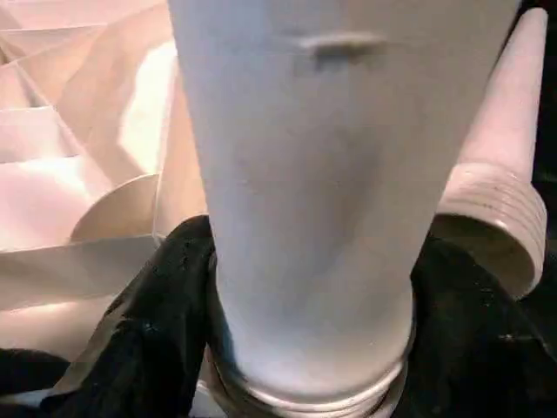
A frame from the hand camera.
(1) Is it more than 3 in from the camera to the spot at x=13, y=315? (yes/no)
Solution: yes
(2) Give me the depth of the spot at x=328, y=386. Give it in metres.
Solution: 0.074 m
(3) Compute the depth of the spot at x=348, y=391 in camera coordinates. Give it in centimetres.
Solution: 7.5 cm
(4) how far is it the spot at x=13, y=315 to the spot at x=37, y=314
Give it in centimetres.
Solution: 1.3 cm
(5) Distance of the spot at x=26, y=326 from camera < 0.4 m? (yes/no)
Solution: yes
